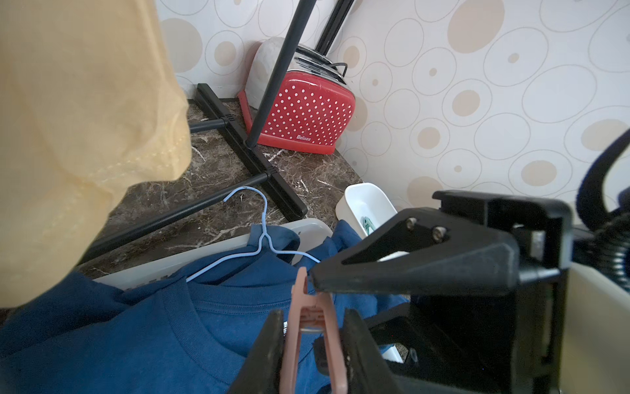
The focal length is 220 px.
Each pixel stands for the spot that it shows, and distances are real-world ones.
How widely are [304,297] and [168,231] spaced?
34.0 centimetres

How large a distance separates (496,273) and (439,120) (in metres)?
0.63

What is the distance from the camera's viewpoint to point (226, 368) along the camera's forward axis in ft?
0.66

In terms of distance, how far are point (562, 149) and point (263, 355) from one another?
28.16 inches

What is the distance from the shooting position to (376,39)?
2.109ft

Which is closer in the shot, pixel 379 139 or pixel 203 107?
pixel 203 107

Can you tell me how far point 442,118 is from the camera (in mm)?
601

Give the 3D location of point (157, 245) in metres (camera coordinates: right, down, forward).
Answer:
(-0.235, 0.069, 0.333)

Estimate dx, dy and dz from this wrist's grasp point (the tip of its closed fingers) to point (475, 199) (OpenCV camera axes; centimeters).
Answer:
(8.6, -4.9, 2.1)

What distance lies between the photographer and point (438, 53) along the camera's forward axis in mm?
565

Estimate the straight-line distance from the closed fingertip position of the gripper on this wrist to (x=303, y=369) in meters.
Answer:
0.18

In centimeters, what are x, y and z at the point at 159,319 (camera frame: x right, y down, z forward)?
(-13.6, 10.2, 19.5)

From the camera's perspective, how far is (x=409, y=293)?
92 mm

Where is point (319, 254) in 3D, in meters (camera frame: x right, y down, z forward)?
(0.009, 0.077, 0.312)

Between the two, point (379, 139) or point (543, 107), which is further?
point (379, 139)

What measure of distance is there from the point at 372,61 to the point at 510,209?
0.69 m

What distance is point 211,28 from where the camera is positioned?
480mm

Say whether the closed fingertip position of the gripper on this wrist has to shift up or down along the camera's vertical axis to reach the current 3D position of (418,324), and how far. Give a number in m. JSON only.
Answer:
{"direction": "down", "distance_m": 0.021}

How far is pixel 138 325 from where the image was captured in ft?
0.61

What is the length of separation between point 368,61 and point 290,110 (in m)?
0.34

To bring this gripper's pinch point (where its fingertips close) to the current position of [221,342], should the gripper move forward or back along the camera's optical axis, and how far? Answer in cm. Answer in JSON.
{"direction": "forward", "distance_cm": 11.9}

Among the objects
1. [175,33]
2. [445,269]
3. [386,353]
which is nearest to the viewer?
[445,269]

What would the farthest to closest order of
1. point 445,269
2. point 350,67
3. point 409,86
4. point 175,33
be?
1. point 350,67
2. point 409,86
3. point 175,33
4. point 445,269

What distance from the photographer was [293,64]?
0.47 metres

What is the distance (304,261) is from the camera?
1.002ft

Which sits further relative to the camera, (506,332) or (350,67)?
(350,67)
